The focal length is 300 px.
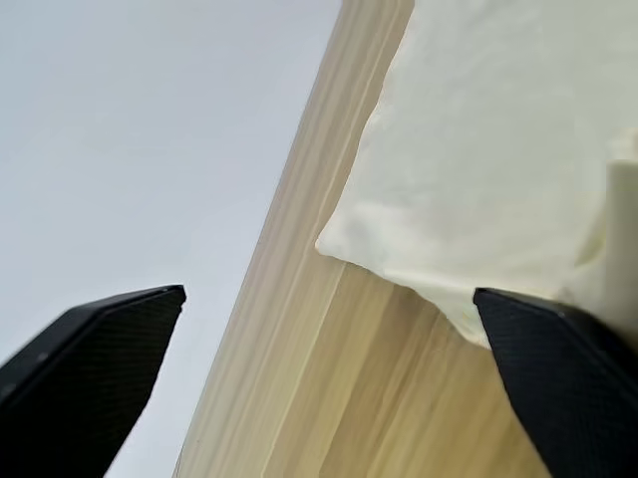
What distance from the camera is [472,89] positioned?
168 millimetres

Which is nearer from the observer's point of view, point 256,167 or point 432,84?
point 432,84

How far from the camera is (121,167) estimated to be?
542 mm

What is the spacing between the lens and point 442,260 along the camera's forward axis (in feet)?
0.484

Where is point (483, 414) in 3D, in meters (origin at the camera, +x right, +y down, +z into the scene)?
(0.060, 0.059, 0.113)

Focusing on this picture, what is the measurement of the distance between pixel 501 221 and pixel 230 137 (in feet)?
1.878

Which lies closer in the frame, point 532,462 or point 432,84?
point 532,462

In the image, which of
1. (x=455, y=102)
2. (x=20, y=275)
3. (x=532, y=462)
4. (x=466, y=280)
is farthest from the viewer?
(x=20, y=275)

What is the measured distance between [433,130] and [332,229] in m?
0.107

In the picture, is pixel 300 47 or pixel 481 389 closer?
pixel 481 389

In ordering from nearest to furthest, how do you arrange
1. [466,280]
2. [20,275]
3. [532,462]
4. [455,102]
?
[532,462], [466,280], [455,102], [20,275]

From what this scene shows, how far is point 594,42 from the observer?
11.7 centimetres

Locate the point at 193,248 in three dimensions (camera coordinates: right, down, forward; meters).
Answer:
(-0.265, -0.020, 0.613)

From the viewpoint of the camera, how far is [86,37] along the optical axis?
0.486m

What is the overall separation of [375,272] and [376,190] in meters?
0.067

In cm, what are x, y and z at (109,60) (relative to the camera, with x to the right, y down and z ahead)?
(-36.1, -33.3, 50.4)

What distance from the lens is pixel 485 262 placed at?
130 mm

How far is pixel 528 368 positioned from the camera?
0.226 ft

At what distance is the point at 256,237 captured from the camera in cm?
64.7

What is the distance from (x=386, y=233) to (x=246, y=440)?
28.7 centimetres

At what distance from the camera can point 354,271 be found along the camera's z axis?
23.1 centimetres

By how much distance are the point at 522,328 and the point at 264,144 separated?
2.034ft

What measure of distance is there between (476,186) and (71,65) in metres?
0.659
